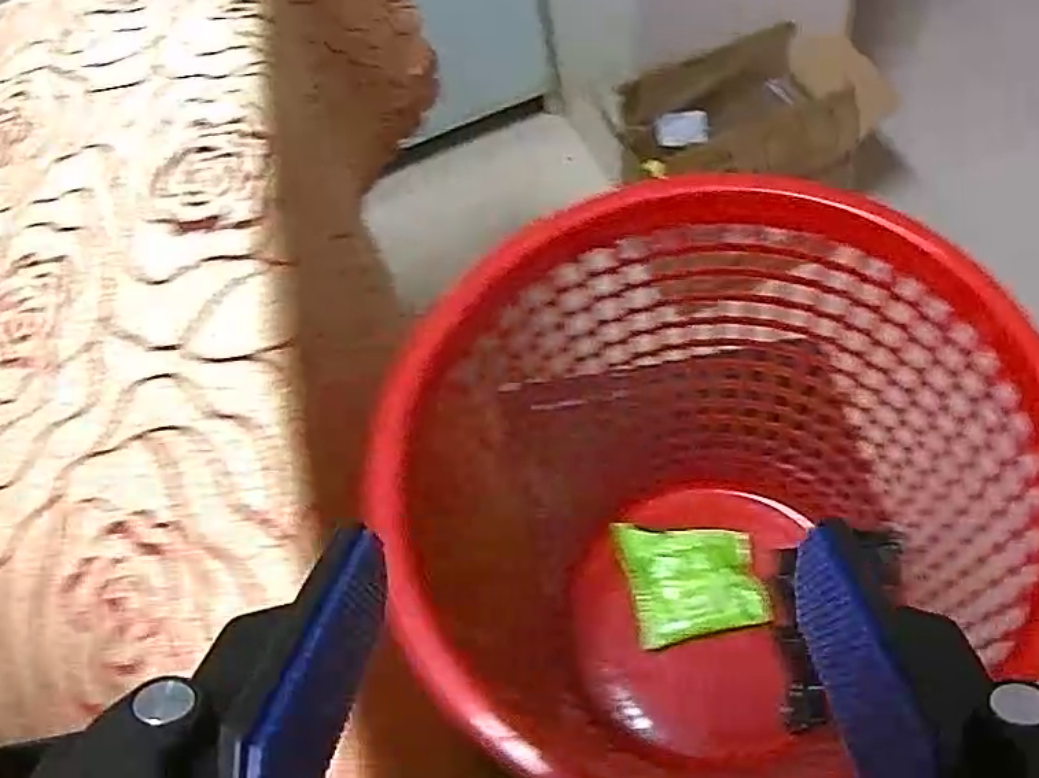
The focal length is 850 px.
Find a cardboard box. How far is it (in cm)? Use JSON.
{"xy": [759, 100], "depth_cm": 96.3}
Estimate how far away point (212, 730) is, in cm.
7.2
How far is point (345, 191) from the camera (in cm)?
47.4
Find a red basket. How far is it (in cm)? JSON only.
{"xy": [1027, 354], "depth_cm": 23.2}
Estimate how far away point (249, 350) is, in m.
0.256
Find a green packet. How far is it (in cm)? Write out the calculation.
Position in the image: (691, 583)
Edges: (629, 589), (751, 559)
Span in the image = sqrt((751 - 629)**2 + (589 - 559)**2) = 126 px
Physical span ~ 5.7 cm
Depth = focal length * physical span / span in the image = 850 * 5.7 / 126 = 38.5 cm
